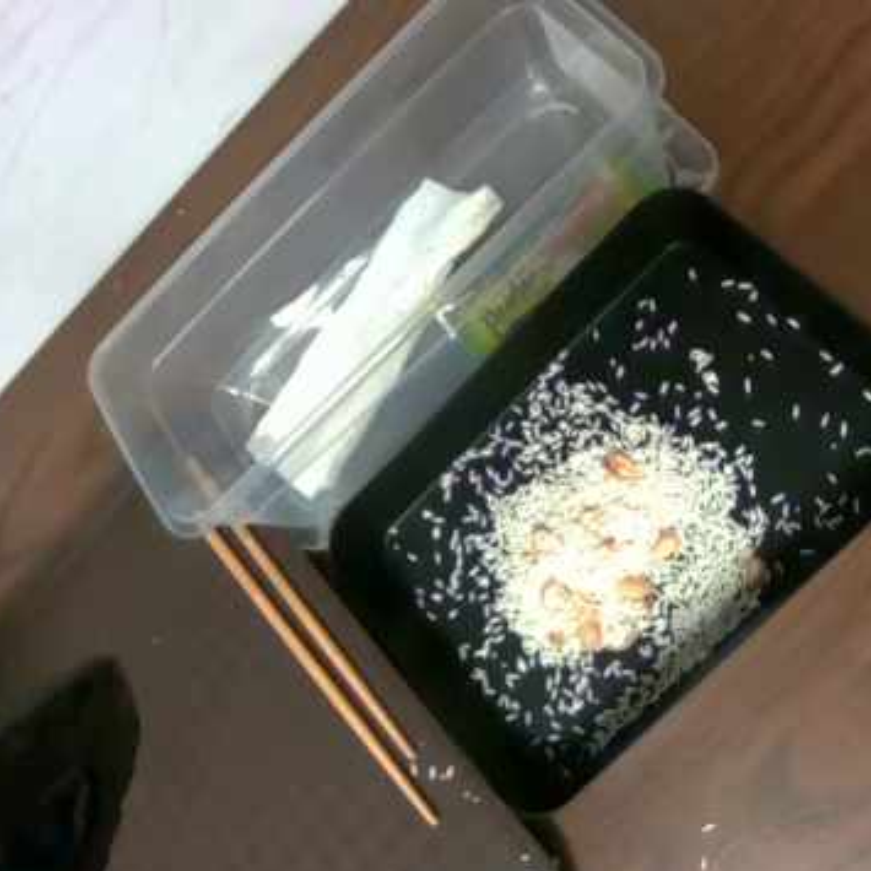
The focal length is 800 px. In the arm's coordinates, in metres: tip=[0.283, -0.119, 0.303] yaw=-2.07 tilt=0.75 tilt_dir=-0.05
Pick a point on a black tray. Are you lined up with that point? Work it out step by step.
Black tray: pixel (832, 376)
Spot straight below the gripper: (760, 654)
Offset right in the picture ≈ 0.042 m
Offset up in the picture ≈ 0.131 m
Picture right, in the arm's axes = (cos(yaw), sin(yaw)) = (cos(-2.07), sin(-2.07)) = (-0.479, -0.878)
Picture up, in the arm's axes = (-sin(yaw), cos(yaw)) = (0.878, -0.479)
Move = offset right * picture right + offset up * picture up = 0.042 * (-0.479, -0.878) + 0.131 * (0.878, -0.479) = (0.095, -0.100) m
New position = tip + move = (0.283, -0.119) + (0.095, -0.100) = (0.378, -0.219) m
Length of the move = sqrt(0.095^2 + (-0.100)^2) = 0.138 m
Lined up (within 0.02 m)? 0.138 >= 0.02, so no
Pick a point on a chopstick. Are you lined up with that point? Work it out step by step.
Chopstick: pixel (320, 675)
Spot straight below the gripper: (760, 654)
Offset right in the picture ≈ -0.241 m
Offset up in the picture ≈ -0.018 m
Picture right, in the arm's axes = (cos(yaw), sin(yaw)) = (cos(-2.07), sin(-2.07)) = (-0.479, -0.878)
Picture up, in the arm's axes = (-sin(yaw), cos(yaw)) = (0.878, -0.479)
Move = offset right * picture right + offset up * picture up = -0.241 * (-0.479, -0.878) + (-0.018) * (0.878, -0.479) = (0.100, 0.220) m
New position = tip + move = (0.283, -0.119) + (0.100, 0.220) = (0.383, 0.101) m
Length of the move = sqrt(0.100^2 + 0.220^2) = 0.242 m
Lined up (within 0.02 m)? 0.242 >= 0.02, so no
